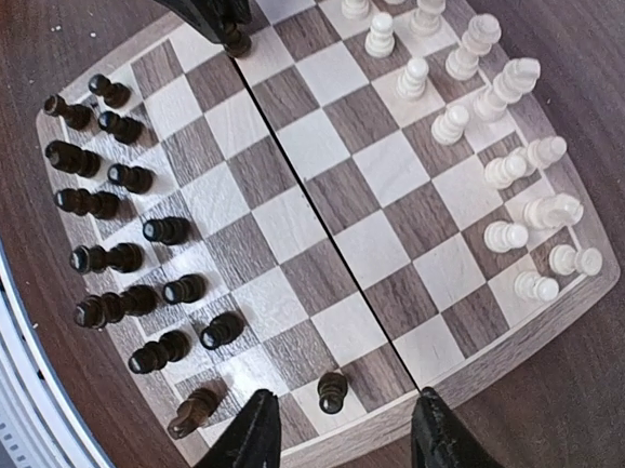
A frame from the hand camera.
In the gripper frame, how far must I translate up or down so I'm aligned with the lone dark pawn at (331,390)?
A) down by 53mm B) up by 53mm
A
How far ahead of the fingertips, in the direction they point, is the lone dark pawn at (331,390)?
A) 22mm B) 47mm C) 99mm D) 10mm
B
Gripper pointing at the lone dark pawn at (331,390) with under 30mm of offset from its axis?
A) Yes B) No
B
